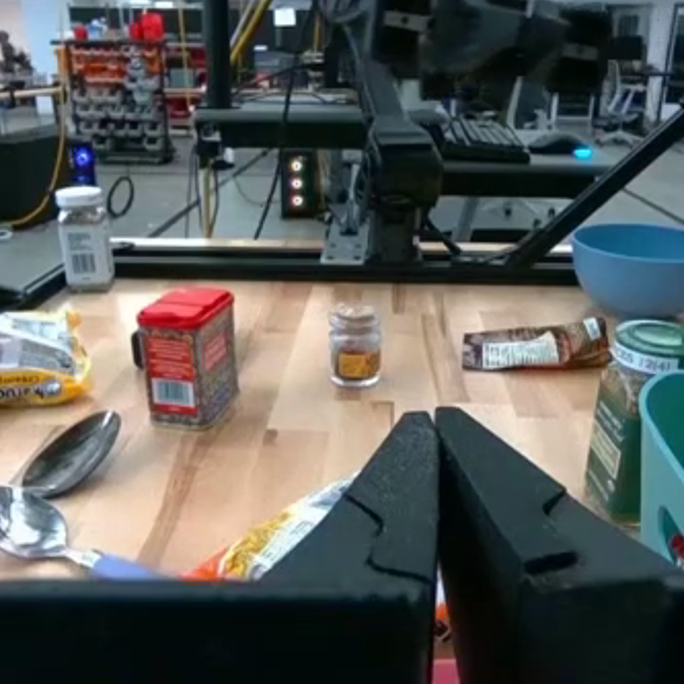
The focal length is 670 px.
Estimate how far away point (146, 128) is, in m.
4.686
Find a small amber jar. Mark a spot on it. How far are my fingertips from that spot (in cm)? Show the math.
Where the fingertips would meet: at (429, 437), depth ≈ 11.0 cm
Small amber jar: at (354, 321), depth ≈ 50.5 cm
Ahead = object depth - fingertip depth = 50.5 - 11.0 = 39.5 cm
Right of the fingertips ≈ -2.0 cm
Down from the fingertips ≈ -1.9 cm
Distance = √(ahead² + right² + down²) = √(39.5² + (-2.0)² + (-1.9)²) = 39.6 cm
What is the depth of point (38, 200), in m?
4.576
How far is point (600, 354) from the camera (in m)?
0.546
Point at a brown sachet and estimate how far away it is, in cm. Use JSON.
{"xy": [559, 346], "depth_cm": 55.2}
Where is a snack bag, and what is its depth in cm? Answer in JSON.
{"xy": [3, 358], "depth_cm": 47.5}
